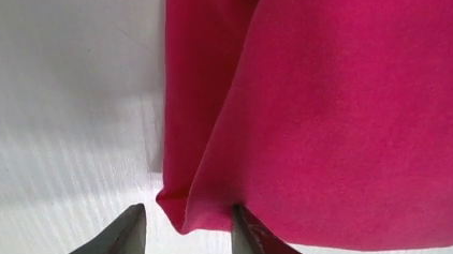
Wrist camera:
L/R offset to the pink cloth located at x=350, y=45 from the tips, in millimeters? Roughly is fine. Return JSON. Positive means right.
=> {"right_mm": 43}
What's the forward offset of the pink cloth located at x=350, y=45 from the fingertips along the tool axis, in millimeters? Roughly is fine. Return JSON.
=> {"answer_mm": 12}
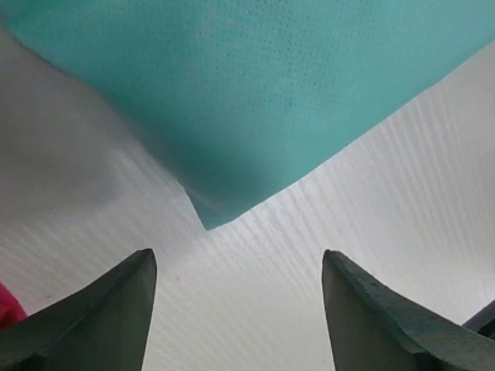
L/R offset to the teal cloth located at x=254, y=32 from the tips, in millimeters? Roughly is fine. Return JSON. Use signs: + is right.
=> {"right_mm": 4}
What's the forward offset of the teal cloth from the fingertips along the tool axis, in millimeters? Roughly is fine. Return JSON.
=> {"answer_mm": 25}
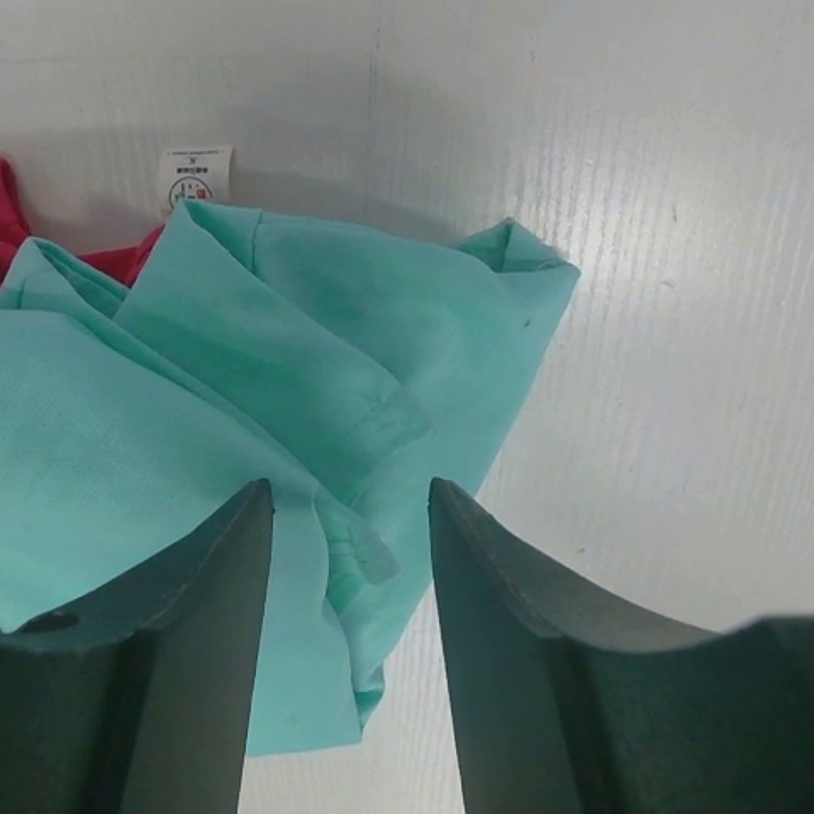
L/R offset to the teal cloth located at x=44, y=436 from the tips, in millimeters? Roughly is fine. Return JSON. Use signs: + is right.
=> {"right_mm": -77}
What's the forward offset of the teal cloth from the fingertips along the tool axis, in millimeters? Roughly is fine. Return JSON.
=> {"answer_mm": 20}
